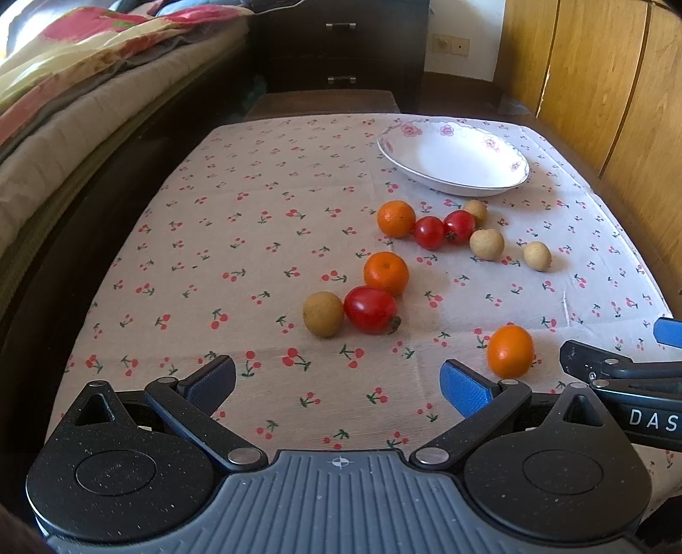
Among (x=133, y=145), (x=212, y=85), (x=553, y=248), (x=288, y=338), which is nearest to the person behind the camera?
(x=288, y=338)

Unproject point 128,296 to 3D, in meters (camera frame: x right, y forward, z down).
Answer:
(-0.185, 0.235, 0.007)

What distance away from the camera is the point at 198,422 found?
72 millimetres

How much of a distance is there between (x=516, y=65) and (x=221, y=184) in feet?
4.431

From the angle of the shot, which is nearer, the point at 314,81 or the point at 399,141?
the point at 399,141

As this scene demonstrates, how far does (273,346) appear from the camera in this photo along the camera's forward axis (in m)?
0.214

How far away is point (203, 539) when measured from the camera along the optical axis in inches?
1.40

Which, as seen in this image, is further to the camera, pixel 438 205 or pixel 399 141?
pixel 399 141

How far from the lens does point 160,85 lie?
14.40 inches

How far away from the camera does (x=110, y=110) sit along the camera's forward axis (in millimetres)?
270

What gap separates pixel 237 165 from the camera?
1.238 feet

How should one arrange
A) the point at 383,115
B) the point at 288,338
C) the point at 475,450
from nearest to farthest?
the point at 475,450 < the point at 288,338 < the point at 383,115

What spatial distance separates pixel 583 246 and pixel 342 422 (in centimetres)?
31.2

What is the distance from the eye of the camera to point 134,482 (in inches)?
1.75

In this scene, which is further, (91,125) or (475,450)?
(91,125)

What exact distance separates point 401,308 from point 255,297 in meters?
0.111

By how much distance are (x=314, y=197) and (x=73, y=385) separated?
29.1 cm

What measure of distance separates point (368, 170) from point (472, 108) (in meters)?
1.226

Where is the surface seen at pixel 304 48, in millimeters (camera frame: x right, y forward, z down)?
(-115, 823, -785)

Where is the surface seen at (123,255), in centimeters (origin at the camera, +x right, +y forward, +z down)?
(-21.7, 26.7, -3.3)

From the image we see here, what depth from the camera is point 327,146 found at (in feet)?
1.352

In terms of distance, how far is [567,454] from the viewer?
0.050 meters

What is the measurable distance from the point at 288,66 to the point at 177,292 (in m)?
0.978
